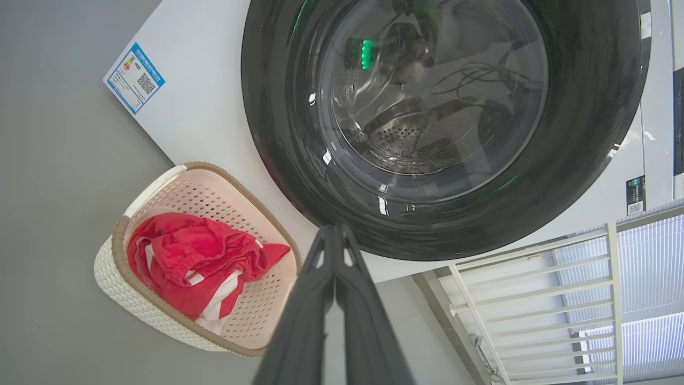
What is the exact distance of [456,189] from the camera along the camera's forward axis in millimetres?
383

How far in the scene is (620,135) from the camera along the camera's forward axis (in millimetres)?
265

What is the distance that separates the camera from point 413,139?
14.68 inches

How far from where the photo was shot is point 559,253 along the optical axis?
111.8 cm

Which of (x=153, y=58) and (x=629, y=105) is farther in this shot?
(x=153, y=58)

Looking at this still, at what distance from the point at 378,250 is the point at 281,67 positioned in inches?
12.05

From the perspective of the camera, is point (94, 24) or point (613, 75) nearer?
point (613, 75)

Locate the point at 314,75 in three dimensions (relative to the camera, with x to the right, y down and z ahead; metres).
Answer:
(-0.035, -0.144, 0.335)

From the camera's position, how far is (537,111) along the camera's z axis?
0.997 feet

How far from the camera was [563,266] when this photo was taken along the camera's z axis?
111.8 centimetres

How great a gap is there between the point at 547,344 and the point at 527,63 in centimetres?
167.8

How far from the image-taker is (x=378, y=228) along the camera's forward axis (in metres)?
0.41

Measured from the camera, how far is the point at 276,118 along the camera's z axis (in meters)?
0.35

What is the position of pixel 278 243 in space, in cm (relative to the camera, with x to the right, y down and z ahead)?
(-11.7, 10.5, 47.8)

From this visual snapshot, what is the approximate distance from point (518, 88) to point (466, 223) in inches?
7.36

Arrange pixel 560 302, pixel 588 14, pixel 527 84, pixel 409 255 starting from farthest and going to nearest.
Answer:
pixel 560 302 → pixel 409 255 → pixel 527 84 → pixel 588 14

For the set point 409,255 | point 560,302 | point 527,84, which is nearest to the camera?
point 527,84

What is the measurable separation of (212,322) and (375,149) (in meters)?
0.36

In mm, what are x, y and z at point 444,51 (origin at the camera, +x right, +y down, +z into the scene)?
(122, -161, 307)

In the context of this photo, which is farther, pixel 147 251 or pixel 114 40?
pixel 114 40

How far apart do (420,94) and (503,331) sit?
5.095ft

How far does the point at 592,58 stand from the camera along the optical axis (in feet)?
0.80

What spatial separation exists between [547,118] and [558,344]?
1625mm
